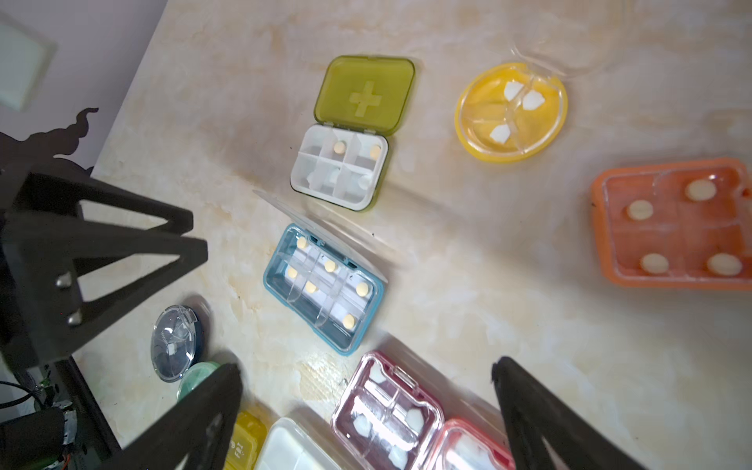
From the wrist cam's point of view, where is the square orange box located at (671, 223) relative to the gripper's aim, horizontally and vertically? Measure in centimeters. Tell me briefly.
Just 18.1 centimeters to the right and 2.0 centimeters up.

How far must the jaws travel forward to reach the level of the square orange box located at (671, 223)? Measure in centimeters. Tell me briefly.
8.1 centimeters or so.

